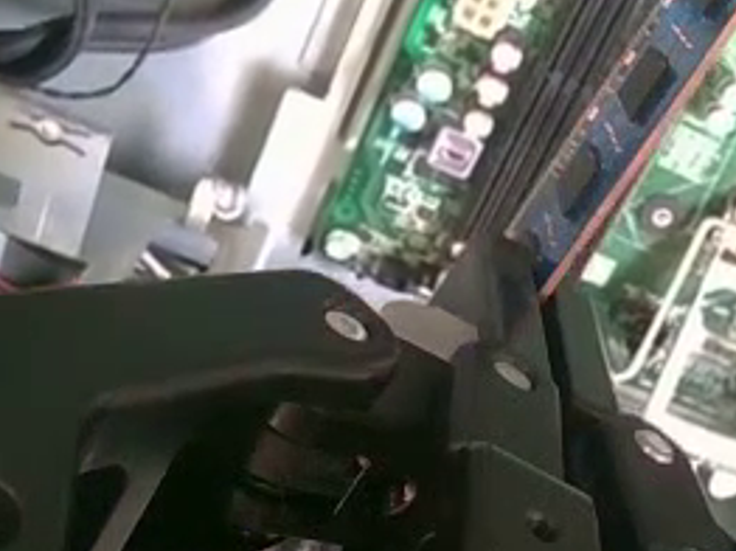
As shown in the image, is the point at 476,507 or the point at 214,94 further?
the point at 214,94

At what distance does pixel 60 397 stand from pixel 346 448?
3.4cm

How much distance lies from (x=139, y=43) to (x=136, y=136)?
0.030 metres

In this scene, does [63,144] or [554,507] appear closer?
[554,507]

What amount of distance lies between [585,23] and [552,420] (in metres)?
0.167

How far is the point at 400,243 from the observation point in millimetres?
299

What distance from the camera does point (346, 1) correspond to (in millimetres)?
286

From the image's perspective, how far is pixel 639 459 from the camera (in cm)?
11.8

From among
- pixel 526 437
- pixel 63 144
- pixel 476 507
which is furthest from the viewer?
pixel 63 144

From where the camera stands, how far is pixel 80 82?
30.1 centimetres

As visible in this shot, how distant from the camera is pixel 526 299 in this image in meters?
0.141

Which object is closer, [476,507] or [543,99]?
[476,507]

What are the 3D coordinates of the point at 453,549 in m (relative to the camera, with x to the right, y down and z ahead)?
(0.007, 0.021, 0.085)

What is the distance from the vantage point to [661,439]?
12.2 centimetres

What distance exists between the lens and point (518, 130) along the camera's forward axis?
10.81 inches

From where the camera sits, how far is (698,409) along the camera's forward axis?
0.304m

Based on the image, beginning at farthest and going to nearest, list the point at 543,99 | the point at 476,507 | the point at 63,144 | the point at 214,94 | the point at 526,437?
1. the point at 214,94
2. the point at 543,99
3. the point at 63,144
4. the point at 526,437
5. the point at 476,507

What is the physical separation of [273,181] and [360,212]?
24 mm

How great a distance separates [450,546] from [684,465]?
0.149ft

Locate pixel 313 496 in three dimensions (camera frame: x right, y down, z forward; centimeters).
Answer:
(-0.5, 2.2, 10.9)

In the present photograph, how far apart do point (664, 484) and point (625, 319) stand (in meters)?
0.192

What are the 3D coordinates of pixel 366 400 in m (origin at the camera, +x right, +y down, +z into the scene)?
(0.000, 0.012, 0.109)

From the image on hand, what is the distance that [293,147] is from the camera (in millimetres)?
295
